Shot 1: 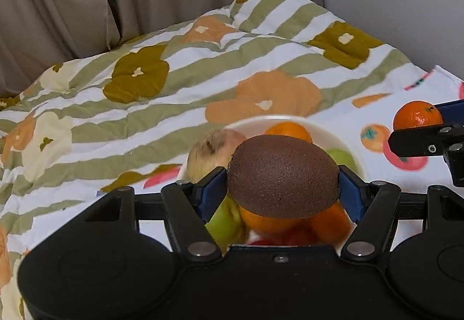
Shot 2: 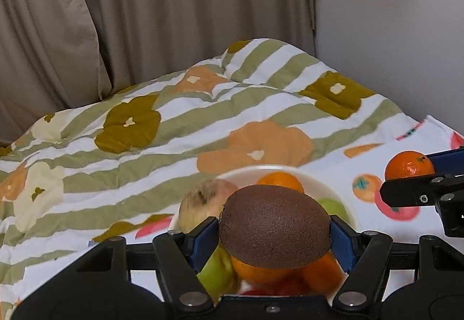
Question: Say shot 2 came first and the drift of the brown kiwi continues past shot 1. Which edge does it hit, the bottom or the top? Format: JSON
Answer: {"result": "the top"}

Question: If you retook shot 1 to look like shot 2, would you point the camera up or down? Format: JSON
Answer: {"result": "up"}

